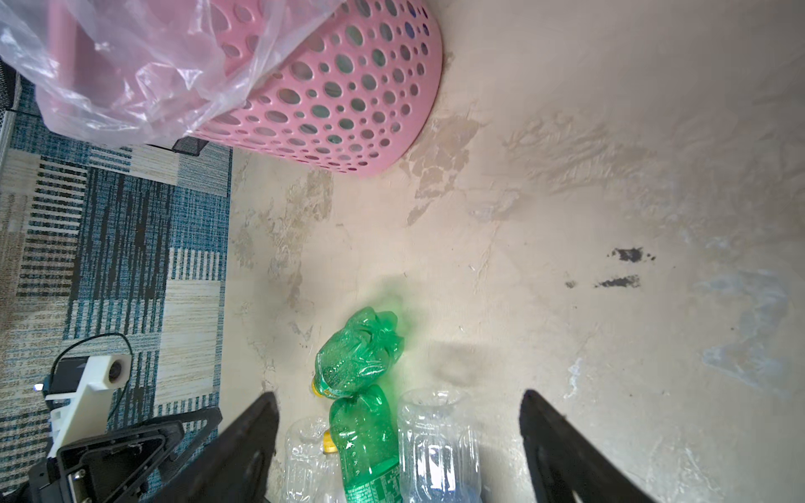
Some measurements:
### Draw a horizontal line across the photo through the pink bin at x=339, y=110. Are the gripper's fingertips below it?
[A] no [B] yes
B

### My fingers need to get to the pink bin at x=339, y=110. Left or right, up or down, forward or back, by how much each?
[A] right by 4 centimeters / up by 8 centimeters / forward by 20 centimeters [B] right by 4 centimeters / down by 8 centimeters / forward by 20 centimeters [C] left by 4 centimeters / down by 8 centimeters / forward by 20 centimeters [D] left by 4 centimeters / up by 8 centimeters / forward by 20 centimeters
D

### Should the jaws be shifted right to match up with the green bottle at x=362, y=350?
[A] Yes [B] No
B

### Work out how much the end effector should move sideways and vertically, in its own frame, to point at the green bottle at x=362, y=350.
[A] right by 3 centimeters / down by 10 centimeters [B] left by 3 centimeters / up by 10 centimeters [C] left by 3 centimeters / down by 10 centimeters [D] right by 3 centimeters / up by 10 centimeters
C

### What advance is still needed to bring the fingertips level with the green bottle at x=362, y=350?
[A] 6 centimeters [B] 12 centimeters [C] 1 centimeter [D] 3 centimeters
B

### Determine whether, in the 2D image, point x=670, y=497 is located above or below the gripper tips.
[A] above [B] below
B

